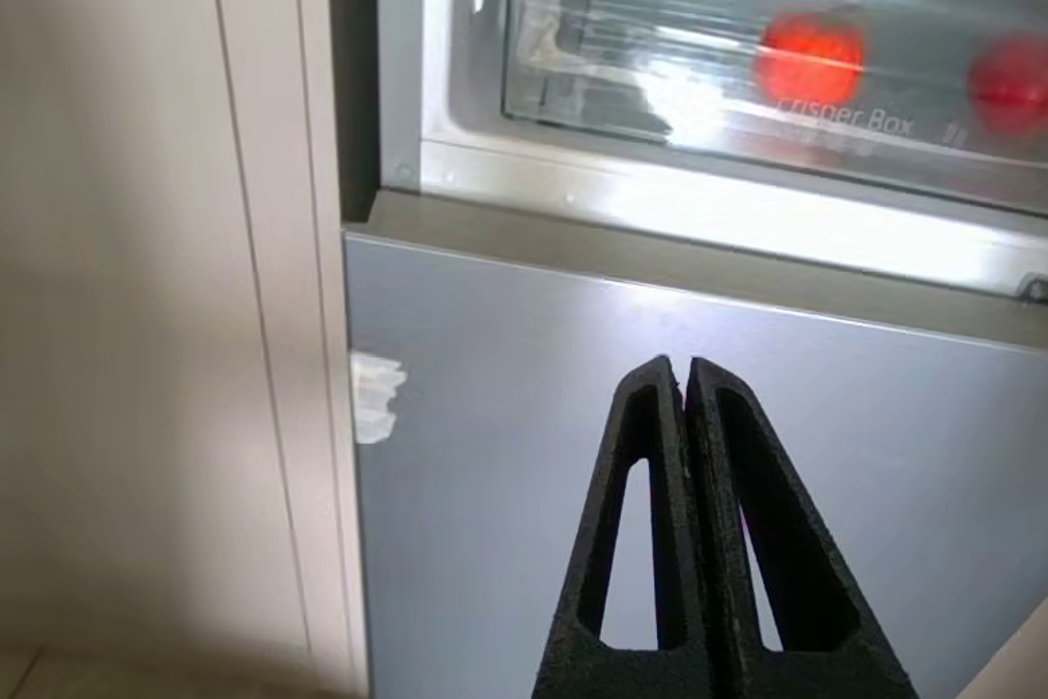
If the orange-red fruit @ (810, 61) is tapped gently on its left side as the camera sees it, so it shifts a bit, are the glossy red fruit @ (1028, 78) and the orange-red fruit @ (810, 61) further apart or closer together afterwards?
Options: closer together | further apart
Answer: closer together
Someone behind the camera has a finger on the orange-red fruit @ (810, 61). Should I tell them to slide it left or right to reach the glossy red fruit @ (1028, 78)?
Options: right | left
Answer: right
